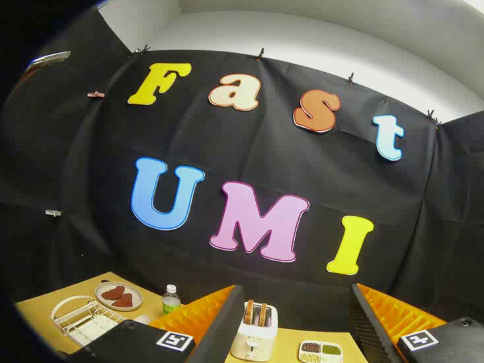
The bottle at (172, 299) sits 53.5 cm from the camera.
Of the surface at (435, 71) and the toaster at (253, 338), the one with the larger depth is the surface at (435, 71).
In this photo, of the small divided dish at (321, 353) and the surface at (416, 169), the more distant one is the surface at (416, 169).
